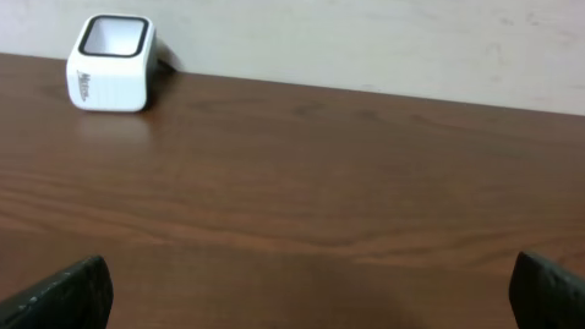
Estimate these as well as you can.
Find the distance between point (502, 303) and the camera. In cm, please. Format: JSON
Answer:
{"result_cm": 30.0}
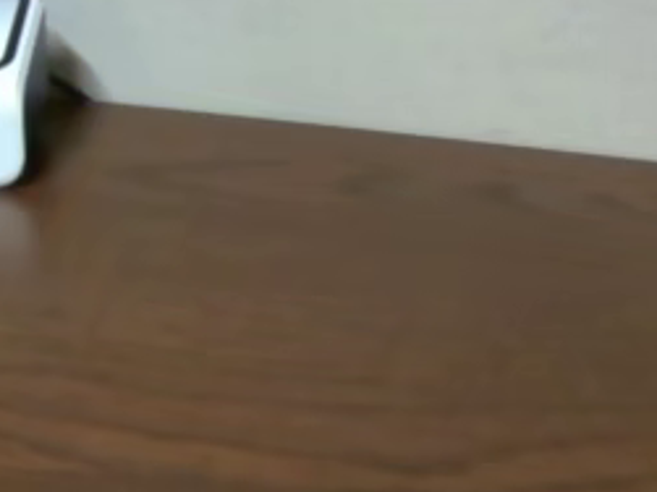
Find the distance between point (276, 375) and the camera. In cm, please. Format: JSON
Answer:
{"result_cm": 37.6}
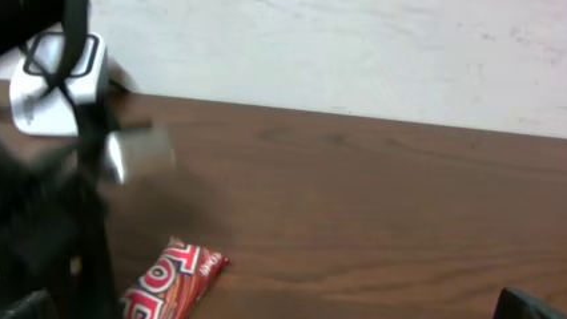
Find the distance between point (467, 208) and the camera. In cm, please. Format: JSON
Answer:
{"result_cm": 45.3}
